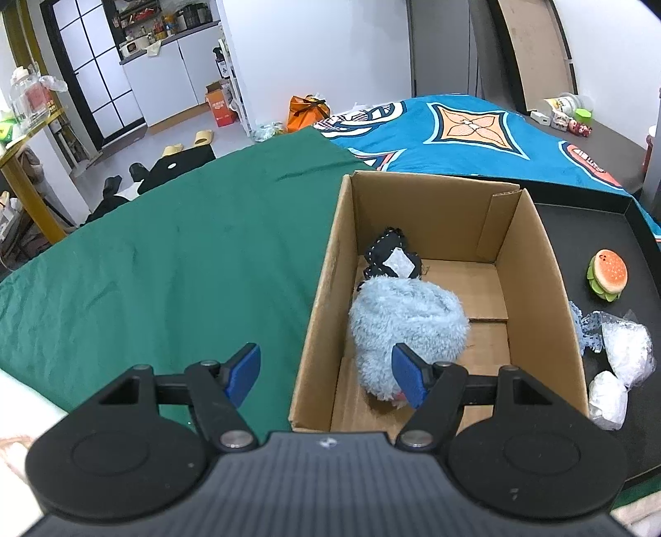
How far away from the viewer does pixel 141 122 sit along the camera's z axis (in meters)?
2.279

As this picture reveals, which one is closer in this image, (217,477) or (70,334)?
(217,477)

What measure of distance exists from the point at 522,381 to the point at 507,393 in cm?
1.2

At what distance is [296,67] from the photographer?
1225 millimetres

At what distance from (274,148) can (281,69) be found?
40.84 inches

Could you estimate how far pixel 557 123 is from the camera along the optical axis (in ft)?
1.685

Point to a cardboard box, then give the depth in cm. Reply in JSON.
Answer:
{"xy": [326, 289], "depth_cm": 16.9}

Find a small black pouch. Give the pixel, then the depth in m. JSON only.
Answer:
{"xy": [393, 258], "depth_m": 0.249}

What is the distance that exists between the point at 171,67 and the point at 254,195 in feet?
7.501

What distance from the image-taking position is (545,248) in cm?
16.8

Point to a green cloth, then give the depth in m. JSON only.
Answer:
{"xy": [165, 256], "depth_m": 0.382}

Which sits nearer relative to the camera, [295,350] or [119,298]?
[295,350]

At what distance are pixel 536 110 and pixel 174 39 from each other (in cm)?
242.3

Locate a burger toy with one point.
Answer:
(607, 275)

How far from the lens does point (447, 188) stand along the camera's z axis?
0.731 ft

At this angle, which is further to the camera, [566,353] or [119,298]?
[119,298]

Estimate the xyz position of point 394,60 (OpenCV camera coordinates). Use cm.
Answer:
(35.6, -113.3, 131.3)

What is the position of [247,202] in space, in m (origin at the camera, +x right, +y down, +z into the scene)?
(-0.114, -0.105, 0.424)

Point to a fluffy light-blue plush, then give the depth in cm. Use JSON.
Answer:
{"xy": [407, 326], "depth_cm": 16.8}

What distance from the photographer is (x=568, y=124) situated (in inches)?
19.88

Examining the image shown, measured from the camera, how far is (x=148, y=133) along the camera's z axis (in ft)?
7.108

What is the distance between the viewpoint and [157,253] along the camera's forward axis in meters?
0.390
